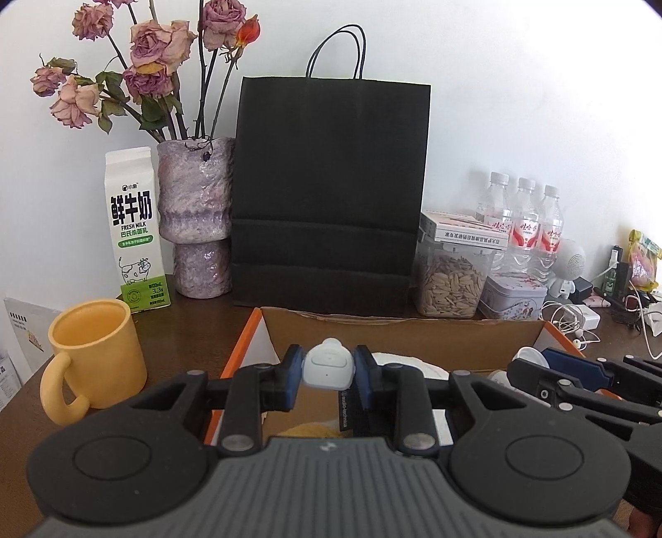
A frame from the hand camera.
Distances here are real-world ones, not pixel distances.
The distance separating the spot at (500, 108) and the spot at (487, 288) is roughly 32 centimetres.
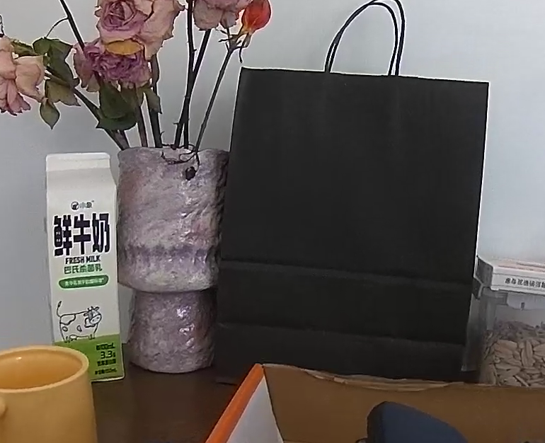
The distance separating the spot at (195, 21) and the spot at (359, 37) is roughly 22 centimetres.
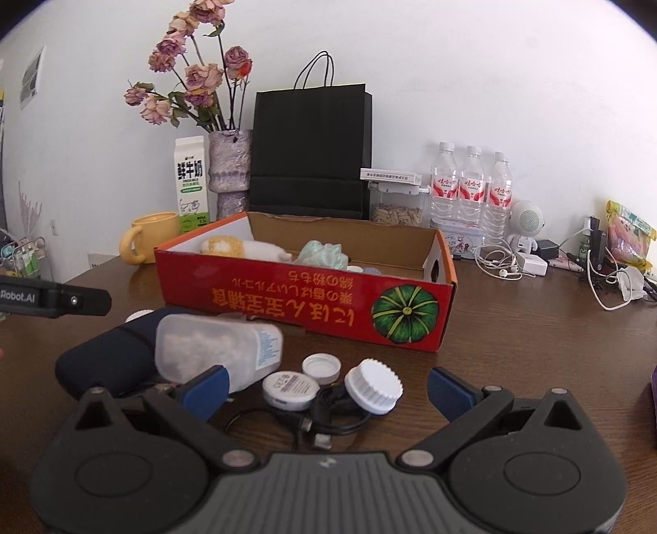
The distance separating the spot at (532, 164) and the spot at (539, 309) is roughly 41 centimetres.
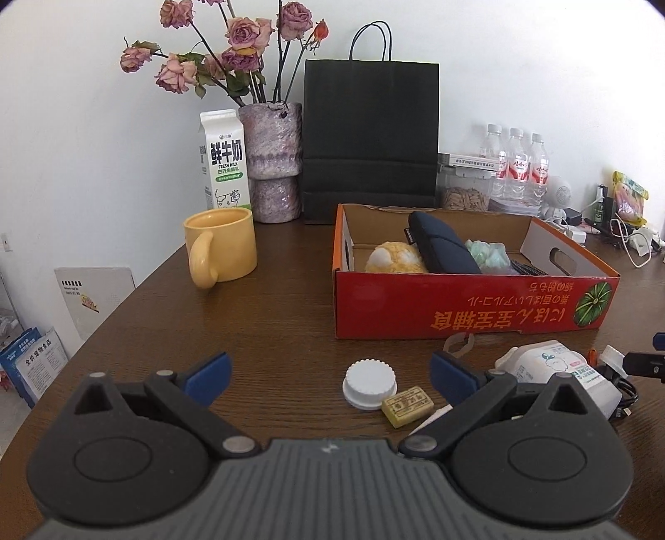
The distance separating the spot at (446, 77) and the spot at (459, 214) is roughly 37 centimetres.
